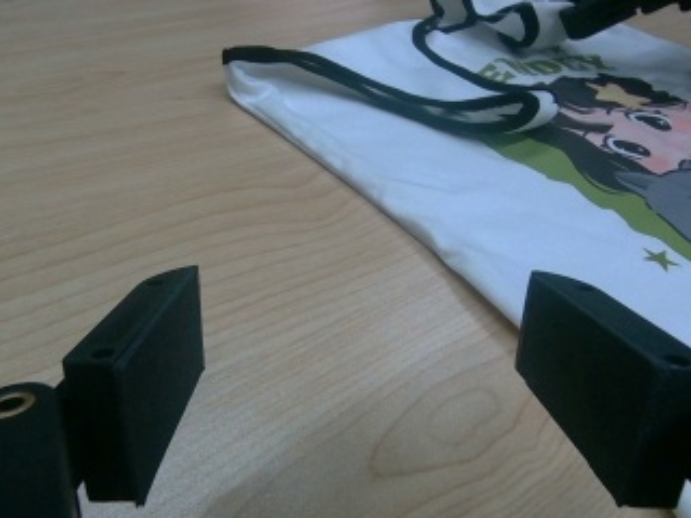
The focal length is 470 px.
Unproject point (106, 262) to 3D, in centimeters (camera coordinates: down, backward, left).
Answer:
(0.1, -16.5, 8.7)

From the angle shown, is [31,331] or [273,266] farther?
[273,266]

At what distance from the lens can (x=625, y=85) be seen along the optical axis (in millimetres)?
322

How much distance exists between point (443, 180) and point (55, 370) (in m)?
0.171

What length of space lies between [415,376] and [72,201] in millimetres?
155

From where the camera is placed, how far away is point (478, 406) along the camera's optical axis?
13.8cm

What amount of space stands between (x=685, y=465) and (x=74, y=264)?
0.576ft

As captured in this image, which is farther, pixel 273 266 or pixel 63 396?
pixel 273 266

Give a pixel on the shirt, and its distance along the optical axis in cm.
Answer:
(463, 184), 21.7 cm

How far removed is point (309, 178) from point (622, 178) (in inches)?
5.93

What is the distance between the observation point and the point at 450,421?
133 millimetres

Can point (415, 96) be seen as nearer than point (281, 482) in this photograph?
No

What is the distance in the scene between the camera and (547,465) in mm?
127

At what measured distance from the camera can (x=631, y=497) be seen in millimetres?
72

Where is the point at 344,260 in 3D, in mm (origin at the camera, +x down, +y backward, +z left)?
(0, -178, 1)

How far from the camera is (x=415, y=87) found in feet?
0.920

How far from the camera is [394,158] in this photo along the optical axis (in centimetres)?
22.8

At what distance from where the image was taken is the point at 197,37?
1.107 feet
